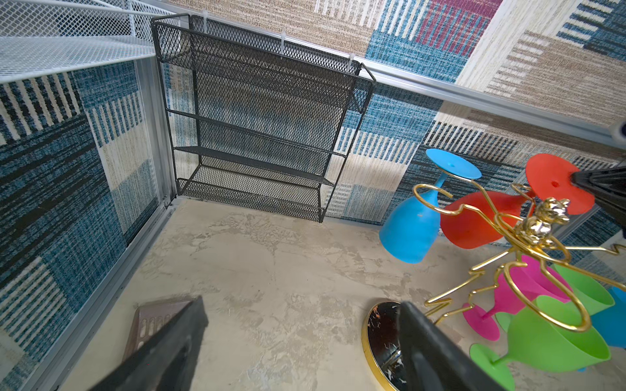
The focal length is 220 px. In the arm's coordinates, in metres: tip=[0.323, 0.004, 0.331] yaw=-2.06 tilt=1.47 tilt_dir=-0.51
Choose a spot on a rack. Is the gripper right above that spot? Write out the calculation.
Rack: at (542, 220)
Going straight down, the gripper lands: below the image
Gap right in the image: about 0.253 m
Gap up in the image: about 0.116 m
Image right, in the arm's axes = (cos(yaw), sin(yaw)) = (cos(-2.06), sin(-2.06)) = (-0.470, -0.883)
Image up, in the arm's axes = (-sin(yaw), cos(yaw)) = (0.883, -0.470)
Move = gap right * image right + gap up * image up = 0.253 * (-0.470, -0.883) + 0.116 * (0.883, -0.470) = (-0.016, -0.278) m
Target = tip + move = (0.323, 0.004) + (-0.016, -0.278) = (0.307, -0.274) m
Distance to move = sqrt((-0.016)^2 + (-0.278)^2) = 0.278 m
Lined up (within 0.02 m)? 0.278 >= 0.02, so no
